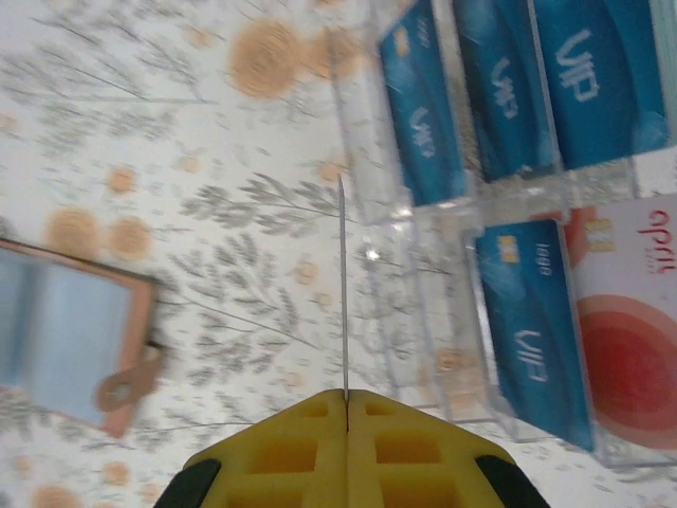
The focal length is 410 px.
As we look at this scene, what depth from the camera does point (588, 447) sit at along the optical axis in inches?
5.80

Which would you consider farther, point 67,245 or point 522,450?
point 67,245

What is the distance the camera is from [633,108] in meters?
0.124

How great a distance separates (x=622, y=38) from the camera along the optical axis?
0.123 meters

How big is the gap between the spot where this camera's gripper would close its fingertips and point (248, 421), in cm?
19.6

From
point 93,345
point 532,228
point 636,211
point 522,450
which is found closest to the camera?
point 636,211

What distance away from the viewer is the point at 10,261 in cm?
27.1

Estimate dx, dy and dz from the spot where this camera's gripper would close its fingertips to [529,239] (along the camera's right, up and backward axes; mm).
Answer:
(71, 41, -66)

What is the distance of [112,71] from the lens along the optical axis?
26.1 cm

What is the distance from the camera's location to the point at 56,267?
264mm

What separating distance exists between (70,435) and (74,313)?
92 millimetres

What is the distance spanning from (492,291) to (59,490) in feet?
1.063

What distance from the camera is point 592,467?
0.772 ft

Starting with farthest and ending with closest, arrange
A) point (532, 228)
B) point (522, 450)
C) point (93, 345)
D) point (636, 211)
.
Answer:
point (93, 345), point (522, 450), point (532, 228), point (636, 211)

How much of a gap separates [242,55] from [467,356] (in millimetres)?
224

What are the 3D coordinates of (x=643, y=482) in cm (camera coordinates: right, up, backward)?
(17.1, -12.9, -23.2)

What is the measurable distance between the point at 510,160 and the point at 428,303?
102 mm

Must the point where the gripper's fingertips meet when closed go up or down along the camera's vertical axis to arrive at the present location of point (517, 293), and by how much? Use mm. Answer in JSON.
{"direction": "up", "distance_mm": 19}

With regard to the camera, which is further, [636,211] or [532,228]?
[532,228]

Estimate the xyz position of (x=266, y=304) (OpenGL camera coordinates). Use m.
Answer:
(-0.047, -0.031, -0.257)

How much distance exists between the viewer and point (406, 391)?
248 millimetres

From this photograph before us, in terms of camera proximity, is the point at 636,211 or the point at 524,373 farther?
the point at 524,373

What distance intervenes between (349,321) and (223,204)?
0.347 feet

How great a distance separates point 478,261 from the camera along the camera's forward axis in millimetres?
184

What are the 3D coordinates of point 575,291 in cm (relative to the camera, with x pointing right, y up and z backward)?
(8.7, -1.4, -15.2)

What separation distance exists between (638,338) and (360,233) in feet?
0.478

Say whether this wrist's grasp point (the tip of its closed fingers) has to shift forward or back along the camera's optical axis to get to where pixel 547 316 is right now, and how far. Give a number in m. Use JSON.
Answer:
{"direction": "forward", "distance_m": 0.064}
